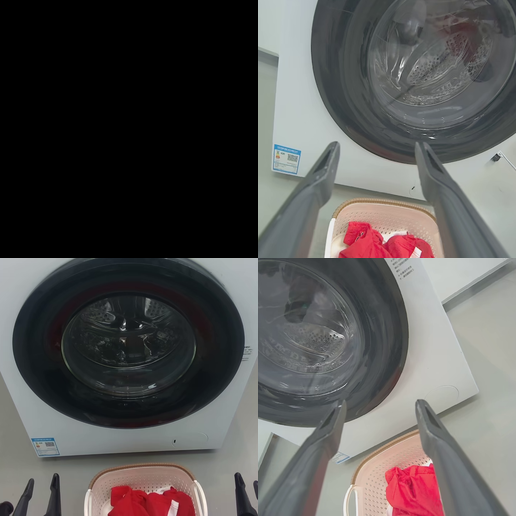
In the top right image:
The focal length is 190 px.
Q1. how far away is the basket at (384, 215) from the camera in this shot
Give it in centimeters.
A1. That's 49.4 centimeters.

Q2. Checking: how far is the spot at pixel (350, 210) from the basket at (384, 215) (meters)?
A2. ~0.102 meters

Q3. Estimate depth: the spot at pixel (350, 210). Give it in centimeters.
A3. It's roughly 44.4 centimeters from the lens.

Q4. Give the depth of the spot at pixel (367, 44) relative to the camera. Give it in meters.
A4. It's 0.365 meters away.

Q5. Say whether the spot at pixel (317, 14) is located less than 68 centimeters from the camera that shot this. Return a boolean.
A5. true

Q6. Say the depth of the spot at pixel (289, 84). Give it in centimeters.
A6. It's 39.7 centimeters away.

